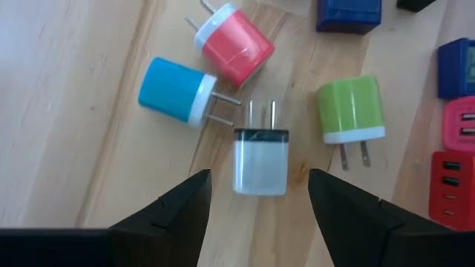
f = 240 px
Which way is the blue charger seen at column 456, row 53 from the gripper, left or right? right
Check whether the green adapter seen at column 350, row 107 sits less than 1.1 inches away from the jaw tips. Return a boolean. false
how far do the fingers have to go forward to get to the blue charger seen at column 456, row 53 approximately 57 millimeters
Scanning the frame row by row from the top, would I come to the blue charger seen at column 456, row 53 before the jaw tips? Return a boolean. true
